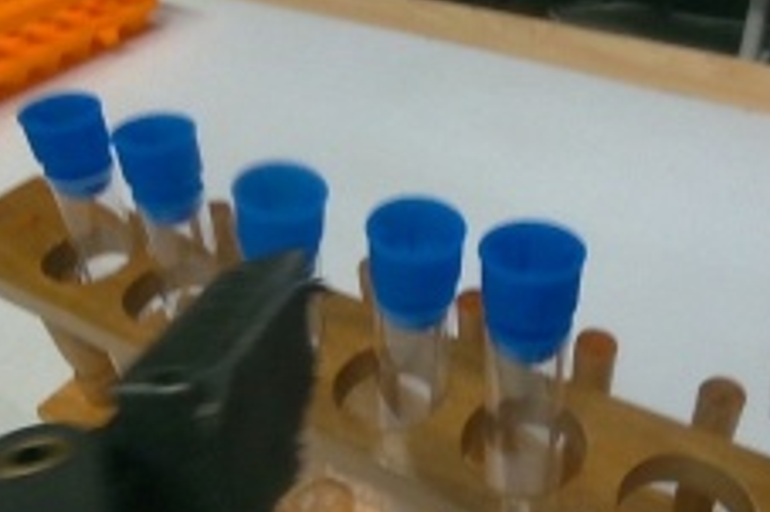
<question>Which horizontal direction does the blue-capped test tube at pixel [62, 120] take toward the blue cap at pixel [530, 252] in this image, right or left?</question>
<answer>Right</answer>
<question>is the blue-capped test tube down or up from the blue cap at pixel [530, 252] in the photo? one word answer</question>
<answer>Up</answer>
